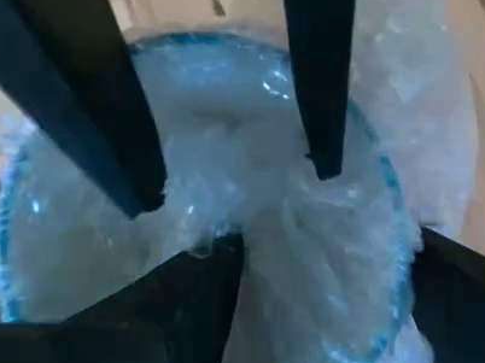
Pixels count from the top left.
How close are the fingertips to the mug at x=24, y=281, distance-wise?
About 2.9 inches.
